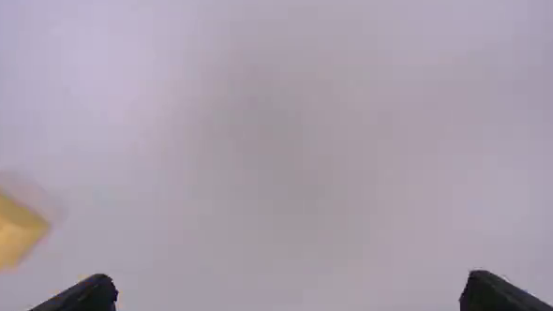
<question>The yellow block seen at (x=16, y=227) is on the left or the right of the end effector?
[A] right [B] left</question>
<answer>[B] left</answer>
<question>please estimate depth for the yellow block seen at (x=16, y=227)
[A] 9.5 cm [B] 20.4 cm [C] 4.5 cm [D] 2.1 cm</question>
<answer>[B] 20.4 cm</answer>
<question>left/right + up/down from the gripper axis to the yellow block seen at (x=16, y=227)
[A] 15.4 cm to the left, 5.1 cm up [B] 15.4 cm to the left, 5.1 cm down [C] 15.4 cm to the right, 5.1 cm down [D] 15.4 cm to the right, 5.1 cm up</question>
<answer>[B] 15.4 cm to the left, 5.1 cm down</answer>
